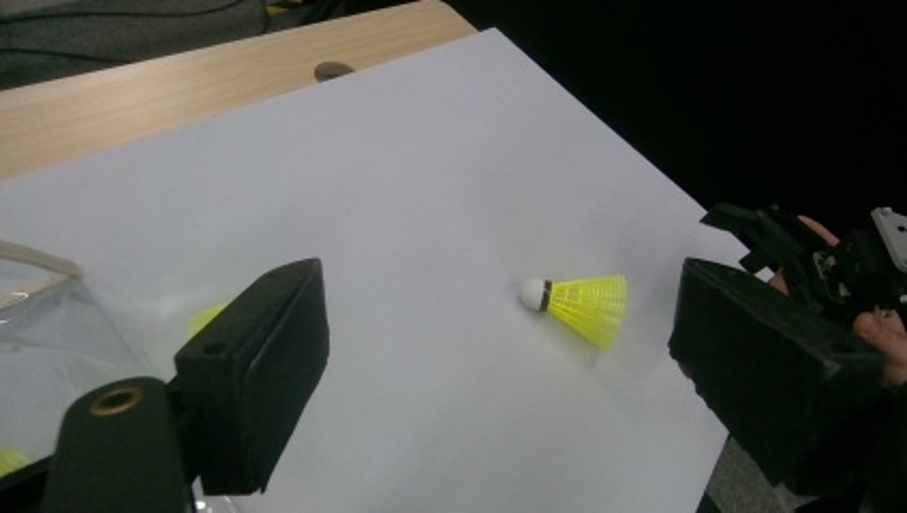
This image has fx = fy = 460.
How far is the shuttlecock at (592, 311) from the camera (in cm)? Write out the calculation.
True size ≈ 6.7 cm
Edge pixels: (537, 311), (623, 311)
Apparent size = 623 − 537 = 86 px
Distance from the camera = focal length × true size / apparent size = 460 × 6.7 / 86 = 35.8 cm
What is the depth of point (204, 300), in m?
0.308
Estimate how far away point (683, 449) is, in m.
0.376
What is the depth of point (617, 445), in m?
0.357
